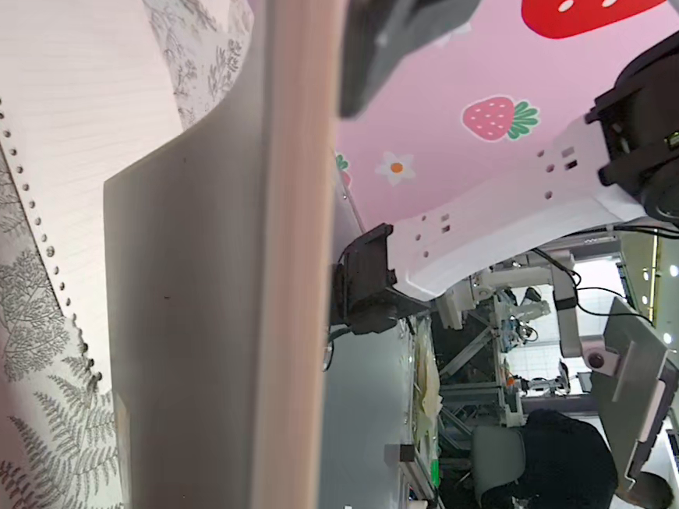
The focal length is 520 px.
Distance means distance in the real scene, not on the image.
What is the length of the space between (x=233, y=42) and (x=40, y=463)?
0.405 meters

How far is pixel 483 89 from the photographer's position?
0.701 metres

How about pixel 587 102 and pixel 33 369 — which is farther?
pixel 587 102

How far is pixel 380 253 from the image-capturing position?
0.524 metres

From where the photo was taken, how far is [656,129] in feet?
1.186

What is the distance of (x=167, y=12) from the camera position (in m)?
0.420

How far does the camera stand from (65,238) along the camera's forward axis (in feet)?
0.935

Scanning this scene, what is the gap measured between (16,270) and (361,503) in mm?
528

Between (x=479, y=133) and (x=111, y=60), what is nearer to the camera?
(x=111, y=60)

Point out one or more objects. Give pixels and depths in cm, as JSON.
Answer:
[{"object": "torn loose page", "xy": [63, 53], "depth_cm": 30.8}]

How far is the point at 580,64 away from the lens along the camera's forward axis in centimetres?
67.0

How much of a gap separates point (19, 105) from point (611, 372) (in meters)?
0.850

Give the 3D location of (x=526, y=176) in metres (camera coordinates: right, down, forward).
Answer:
(0.140, -0.055, 0.430)

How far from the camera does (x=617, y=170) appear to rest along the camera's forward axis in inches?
14.80

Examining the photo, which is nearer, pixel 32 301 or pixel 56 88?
pixel 32 301

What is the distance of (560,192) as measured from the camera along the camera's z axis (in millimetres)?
404

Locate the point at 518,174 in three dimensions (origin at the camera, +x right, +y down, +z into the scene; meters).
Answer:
(0.136, -0.058, 0.437)

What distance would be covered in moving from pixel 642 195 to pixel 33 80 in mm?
383
